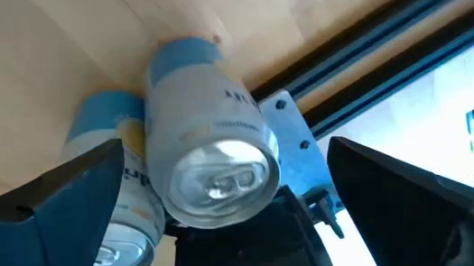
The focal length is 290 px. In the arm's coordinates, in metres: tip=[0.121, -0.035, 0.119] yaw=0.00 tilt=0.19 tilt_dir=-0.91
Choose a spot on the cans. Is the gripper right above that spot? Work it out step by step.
Cans: at (216, 155)
Going straight down, the gripper lands at: (215, 115)
Error right in the image ≈ -0.002 m
Error up in the image ≈ -0.010 m
Image right, in the arm's axes = (cos(yaw), sin(yaw)) = (cos(0.00), sin(0.00)) = (1.000, 0.000)
Image up, in the arm's axes = (-sin(yaw), cos(yaw)) = (0.000, 1.000)
Move = error right · image right + error up · image up = -0.002 · (1.000, 0.000) + (-0.010) · (0.000, 1.000) = (-0.002, -0.010) m
Target = tip + move = (0.121, -0.035) + (-0.002, -0.010) = (0.119, -0.045) m
Distance to move = √((-0.002)² + (-0.010)²) = 0.010 m
Lined up (within 0.02 m)? 0.010 < 0.02, so yes
